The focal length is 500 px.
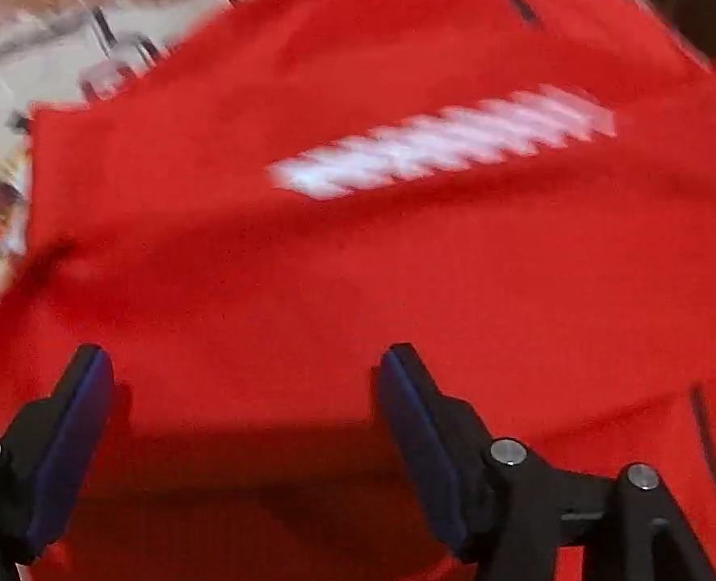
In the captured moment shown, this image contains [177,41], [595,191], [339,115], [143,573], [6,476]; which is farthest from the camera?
[177,41]

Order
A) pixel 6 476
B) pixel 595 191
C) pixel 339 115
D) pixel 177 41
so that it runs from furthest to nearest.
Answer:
1. pixel 177 41
2. pixel 339 115
3. pixel 595 191
4. pixel 6 476

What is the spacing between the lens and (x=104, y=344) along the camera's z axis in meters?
0.139

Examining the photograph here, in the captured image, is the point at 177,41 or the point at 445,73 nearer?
the point at 445,73

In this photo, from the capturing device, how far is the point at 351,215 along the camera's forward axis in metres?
0.153

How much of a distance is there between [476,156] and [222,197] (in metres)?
0.087

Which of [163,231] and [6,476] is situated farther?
[163,231]

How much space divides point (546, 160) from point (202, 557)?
16.8cm

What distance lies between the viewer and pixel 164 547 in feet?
0.381

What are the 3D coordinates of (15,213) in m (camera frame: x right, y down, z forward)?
(-0.168, -0.035, 0.201)

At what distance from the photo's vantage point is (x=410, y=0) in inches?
9.19

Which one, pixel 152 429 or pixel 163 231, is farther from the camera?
pixel 163 231

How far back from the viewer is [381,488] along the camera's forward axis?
0.413 feet

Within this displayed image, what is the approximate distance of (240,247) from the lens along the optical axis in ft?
0.489

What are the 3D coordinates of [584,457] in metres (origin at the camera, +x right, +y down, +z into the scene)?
(0.071, 0.051, 0.135)

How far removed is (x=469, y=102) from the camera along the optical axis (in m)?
0.187

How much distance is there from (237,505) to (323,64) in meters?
0.192

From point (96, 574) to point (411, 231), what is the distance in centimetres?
14.0

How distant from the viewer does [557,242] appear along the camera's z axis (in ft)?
0.527

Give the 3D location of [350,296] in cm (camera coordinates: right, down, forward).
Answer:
(-0.2, 0.2, 14.5)

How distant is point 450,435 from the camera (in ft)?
0.294

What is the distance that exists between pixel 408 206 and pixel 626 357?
90 mm
